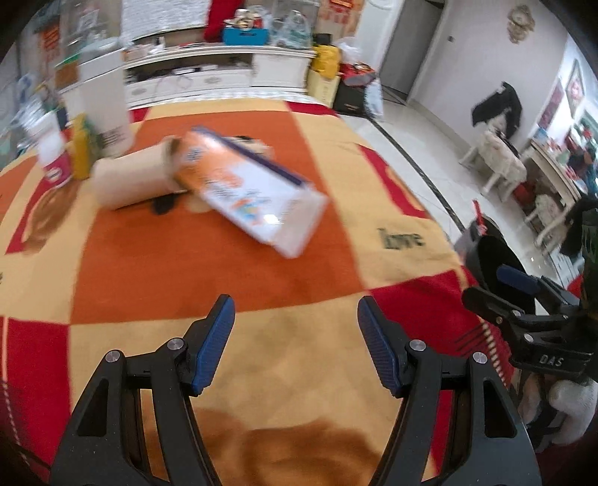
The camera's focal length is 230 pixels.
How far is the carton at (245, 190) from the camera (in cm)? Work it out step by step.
Actual size ~ 5.6 cm
Edge pixels: (227, 217), (268, 157)
Apparent size = sqrt((268 - 227)**2 + (217 - 157)**2) = 73 px
Depth = focal length * actual size / apparent size = 230 * 5.6 / 73 = 17.6 cm
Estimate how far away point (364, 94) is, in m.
1.533
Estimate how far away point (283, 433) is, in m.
0.107
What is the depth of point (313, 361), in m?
0.139
